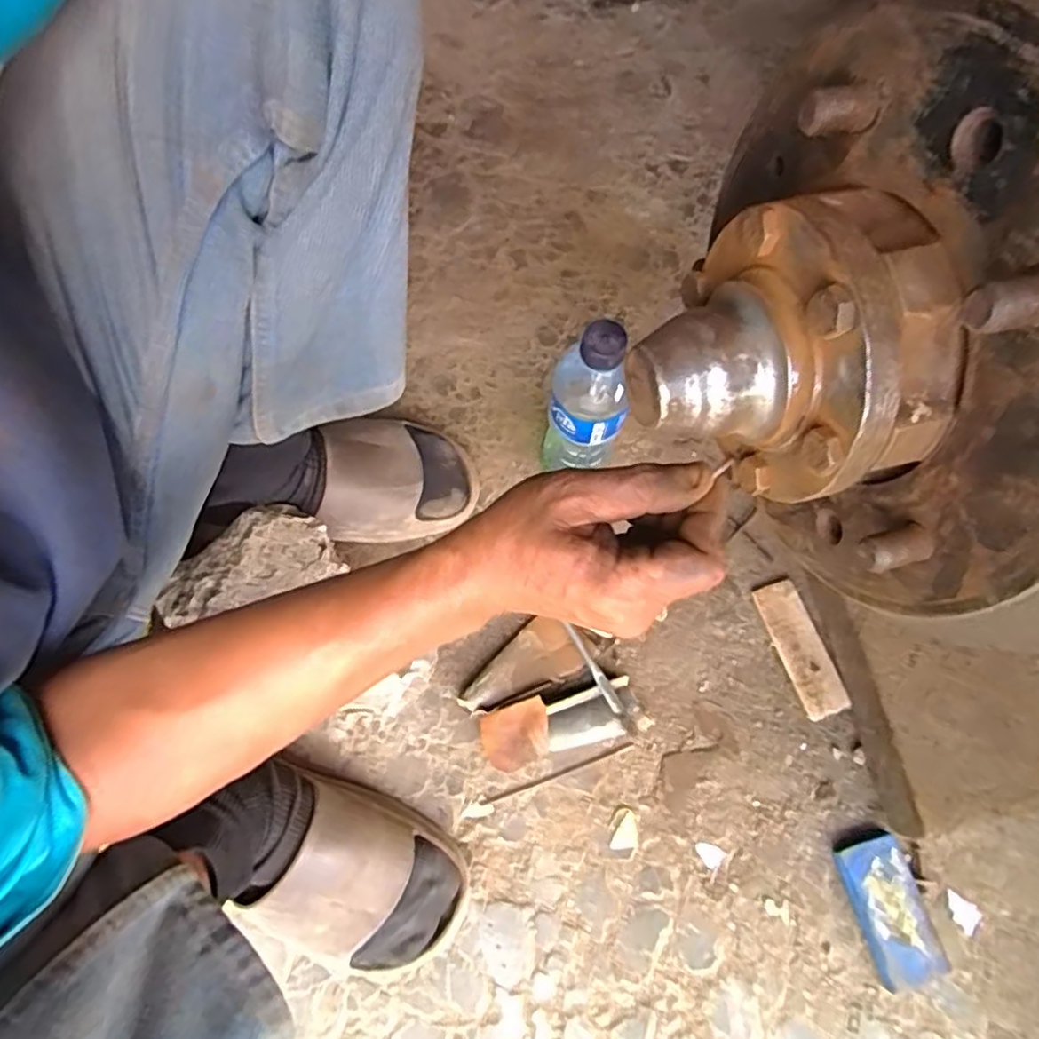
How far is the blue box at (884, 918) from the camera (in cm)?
55.7
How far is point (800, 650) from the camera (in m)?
0.63
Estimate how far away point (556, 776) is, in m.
0.58
